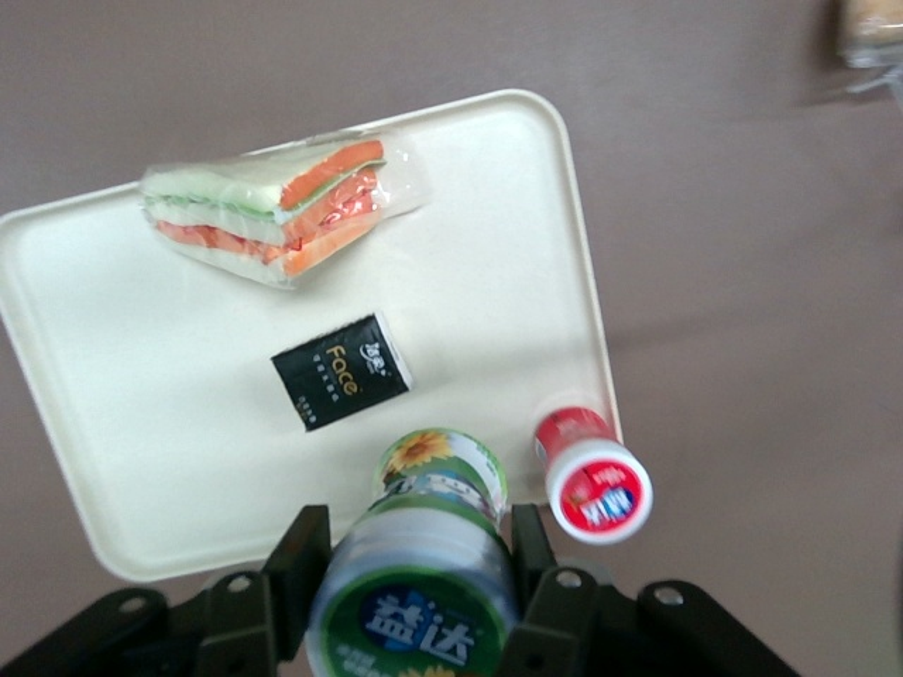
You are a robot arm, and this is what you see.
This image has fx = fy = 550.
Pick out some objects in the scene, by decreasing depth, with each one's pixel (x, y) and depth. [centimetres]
white tray: [179, 447]; 38.3 cm
clear plastic food package: [270, 216]; 25.0 cm

